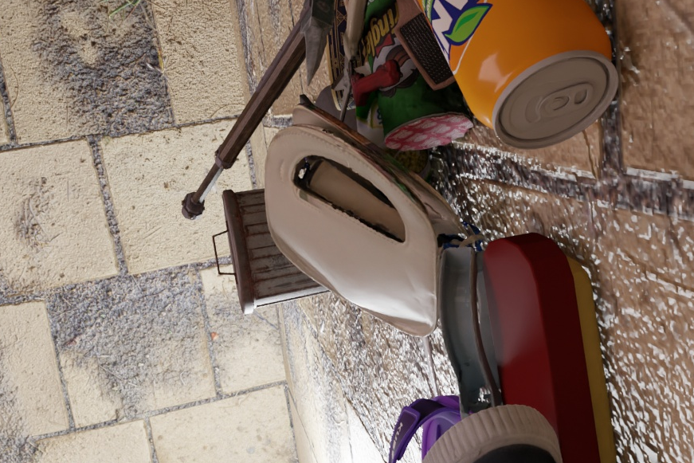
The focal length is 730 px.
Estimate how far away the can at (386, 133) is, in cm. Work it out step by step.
Edges: (393, 52), (414, 172)
Real size ≈ 11.5 cm
Apparent size = sqrt((414 - 393)^2 + (172 - 52)^2) = 122 px
Depth = focal length * real size / apparent size = 730 * 11.5 / 122 = 68.8 cm
